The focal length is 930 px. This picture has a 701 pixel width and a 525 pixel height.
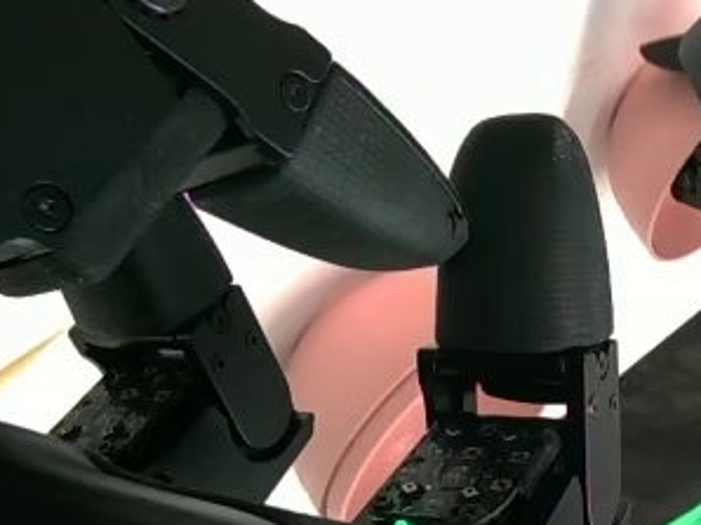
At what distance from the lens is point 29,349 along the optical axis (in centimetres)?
28.9

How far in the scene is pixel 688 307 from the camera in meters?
0.776

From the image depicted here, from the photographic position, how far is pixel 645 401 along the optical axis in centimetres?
94.4

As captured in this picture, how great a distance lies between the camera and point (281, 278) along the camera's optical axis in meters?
0.358

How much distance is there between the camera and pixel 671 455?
0.914 meters

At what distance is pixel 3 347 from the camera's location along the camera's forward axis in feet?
0.914

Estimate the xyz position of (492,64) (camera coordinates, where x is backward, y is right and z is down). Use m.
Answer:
(-0.355, 0.054, -0.074)

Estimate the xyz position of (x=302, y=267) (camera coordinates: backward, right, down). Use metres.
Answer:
(-0.365, -0.017, 0.002)

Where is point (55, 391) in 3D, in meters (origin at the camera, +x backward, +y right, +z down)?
(-0.306, -0.091, 0.041)

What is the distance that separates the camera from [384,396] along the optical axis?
1.197ft

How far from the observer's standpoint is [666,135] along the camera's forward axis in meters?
0.410

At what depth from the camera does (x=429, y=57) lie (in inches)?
12.90
